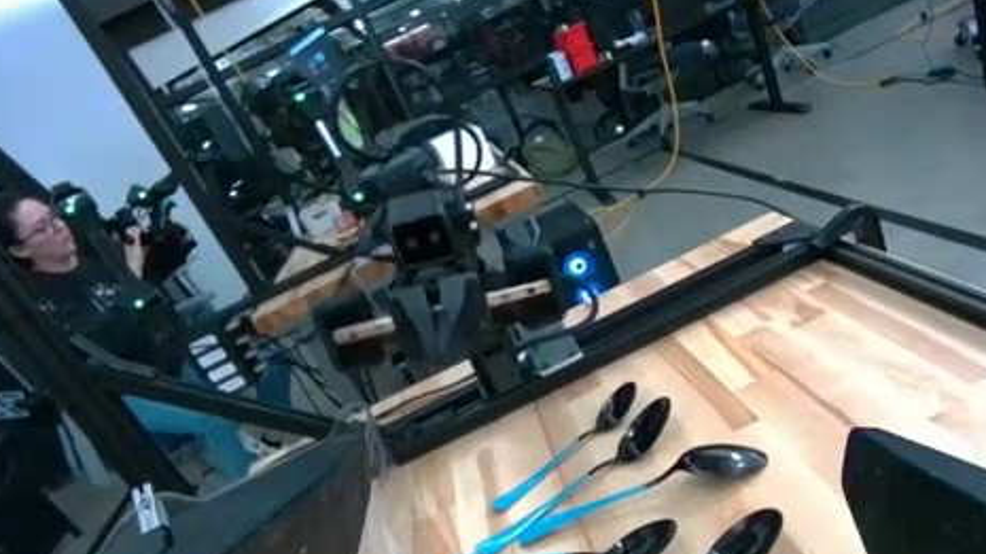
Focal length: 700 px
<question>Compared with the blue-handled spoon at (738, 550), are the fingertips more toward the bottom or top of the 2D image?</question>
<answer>The fingertips are nearer the top of the 2D image than the blue-handled spoon at (738, 550).</answer>
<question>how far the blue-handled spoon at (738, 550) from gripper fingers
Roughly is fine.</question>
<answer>That's about 35 cm.</answer>
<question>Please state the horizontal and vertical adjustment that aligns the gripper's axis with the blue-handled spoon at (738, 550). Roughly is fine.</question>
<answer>Move the gripper 10 cm to the right and 21 cm down.</answer>
